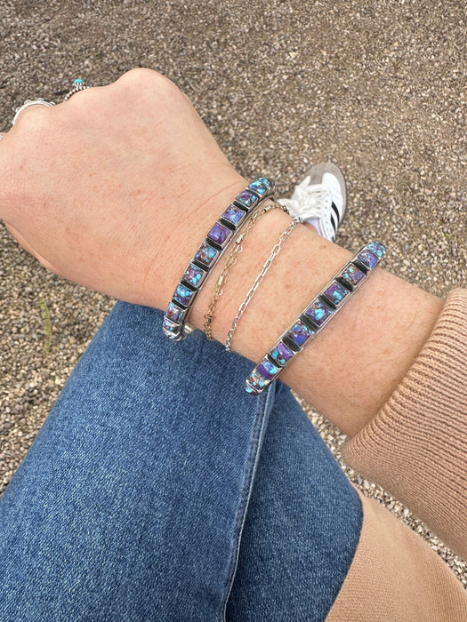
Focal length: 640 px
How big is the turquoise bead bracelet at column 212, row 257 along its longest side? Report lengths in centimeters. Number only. 6.5
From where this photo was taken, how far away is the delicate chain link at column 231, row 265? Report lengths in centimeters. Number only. 22.6
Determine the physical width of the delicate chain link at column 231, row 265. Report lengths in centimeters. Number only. 0.3
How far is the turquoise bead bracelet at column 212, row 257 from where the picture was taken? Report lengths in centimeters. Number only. 22.1
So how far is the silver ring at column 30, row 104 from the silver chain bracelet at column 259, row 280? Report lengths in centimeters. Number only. 12.2
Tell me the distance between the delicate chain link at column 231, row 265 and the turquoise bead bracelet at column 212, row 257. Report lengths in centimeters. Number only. 0.9
